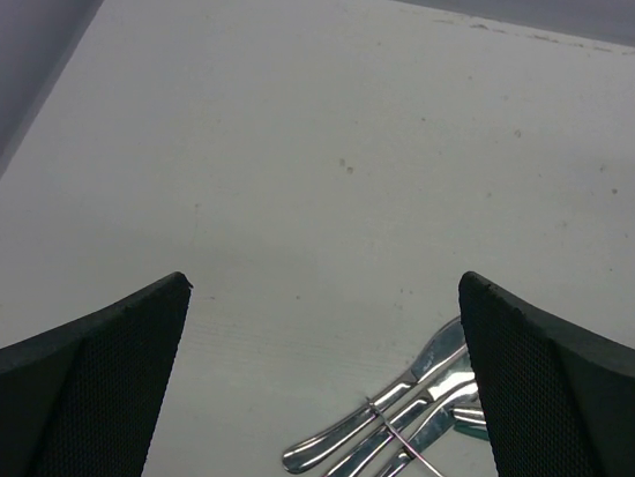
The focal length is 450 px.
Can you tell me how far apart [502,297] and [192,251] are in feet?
1.03

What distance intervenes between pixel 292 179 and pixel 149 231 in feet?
0.44

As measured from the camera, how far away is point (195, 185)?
1.361 feet

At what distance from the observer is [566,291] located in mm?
381

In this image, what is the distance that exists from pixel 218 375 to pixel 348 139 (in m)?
0.24

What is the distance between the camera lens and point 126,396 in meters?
0.11

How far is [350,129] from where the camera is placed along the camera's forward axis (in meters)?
0.44

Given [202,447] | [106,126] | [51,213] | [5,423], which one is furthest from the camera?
[106,126]

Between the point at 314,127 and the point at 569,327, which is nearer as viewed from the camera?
the point at 569,327

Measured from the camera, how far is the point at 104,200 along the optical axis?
16.03 inches

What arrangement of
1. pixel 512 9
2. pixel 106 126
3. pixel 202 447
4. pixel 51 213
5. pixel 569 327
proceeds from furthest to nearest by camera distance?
pixel 512 9, pixel 106 126, pixel 51 213, pixel 202 447, pixel 569 327

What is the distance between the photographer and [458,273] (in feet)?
1.26

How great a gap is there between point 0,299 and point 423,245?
13.76 inches

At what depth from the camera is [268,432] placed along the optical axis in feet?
1.09

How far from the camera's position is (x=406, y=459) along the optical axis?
327 millimetres

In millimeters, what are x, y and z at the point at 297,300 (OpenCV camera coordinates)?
(-16, 51, 373)

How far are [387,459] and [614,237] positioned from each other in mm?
289

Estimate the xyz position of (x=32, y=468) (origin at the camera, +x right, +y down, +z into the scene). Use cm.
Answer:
(-4.8, 3.8, 7.8)

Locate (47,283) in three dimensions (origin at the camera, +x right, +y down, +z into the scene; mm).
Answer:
(-219, 36, 376)

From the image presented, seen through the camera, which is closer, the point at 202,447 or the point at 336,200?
the point at 202,447

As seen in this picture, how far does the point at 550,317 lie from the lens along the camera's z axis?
0.336 ft

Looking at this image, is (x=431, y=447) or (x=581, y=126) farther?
(x=581, y=126)

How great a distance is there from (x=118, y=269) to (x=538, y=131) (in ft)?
1.38
